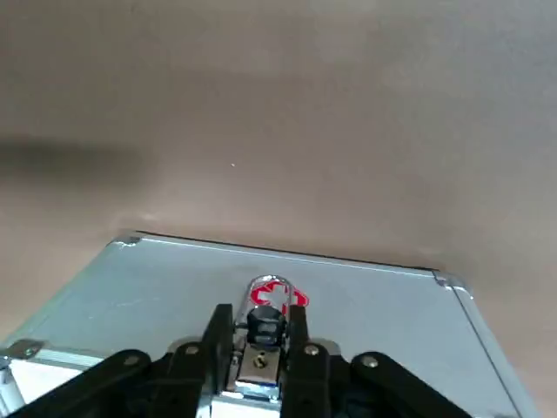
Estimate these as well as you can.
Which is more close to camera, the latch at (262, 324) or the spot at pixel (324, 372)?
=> spot at pixel (324, 372)
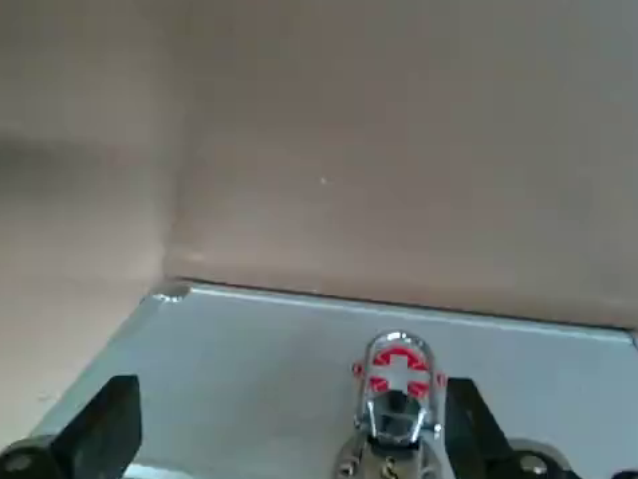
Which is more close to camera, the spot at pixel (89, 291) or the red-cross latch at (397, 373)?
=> red-cross latch at (397, 373)
